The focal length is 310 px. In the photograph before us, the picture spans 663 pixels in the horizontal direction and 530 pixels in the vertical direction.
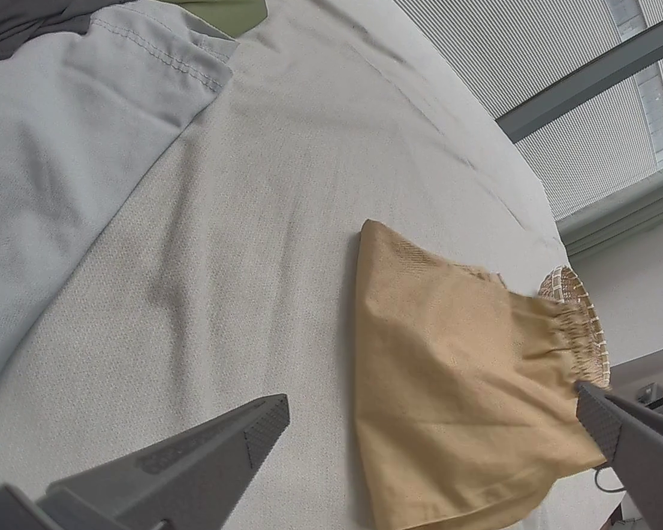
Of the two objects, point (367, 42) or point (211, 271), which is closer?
point (211, 271)

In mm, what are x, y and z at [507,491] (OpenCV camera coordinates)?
(115, 172, 174)

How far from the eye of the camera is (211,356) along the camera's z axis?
7.38 inches

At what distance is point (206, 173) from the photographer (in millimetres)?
227

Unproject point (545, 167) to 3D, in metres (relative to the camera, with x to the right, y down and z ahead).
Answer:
(1.060, -0.496, 1.269)

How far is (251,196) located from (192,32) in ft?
0.51

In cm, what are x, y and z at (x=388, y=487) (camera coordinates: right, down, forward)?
(2.9, 15.1, 18.4)

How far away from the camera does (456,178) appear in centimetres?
51.1

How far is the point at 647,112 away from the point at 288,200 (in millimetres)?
1717

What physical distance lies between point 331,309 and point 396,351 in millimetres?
62

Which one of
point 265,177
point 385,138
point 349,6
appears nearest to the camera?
point 265,177

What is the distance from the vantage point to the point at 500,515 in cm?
17.4

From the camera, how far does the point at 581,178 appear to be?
1.25m

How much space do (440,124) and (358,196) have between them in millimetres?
365

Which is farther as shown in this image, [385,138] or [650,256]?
[650,256]

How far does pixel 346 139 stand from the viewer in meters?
0.35

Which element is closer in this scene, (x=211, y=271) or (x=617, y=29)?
(x=211, y=271)

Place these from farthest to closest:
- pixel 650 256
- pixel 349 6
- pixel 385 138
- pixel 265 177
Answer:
pixel 650 256
pixel 349 6
pixel 385 138
pixel 265 177

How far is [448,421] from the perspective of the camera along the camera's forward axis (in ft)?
0.67

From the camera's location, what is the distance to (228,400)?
182mm

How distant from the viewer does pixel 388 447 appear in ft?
0.67

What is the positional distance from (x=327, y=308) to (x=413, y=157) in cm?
29.4

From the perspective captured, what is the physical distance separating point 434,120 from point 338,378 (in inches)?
20.49
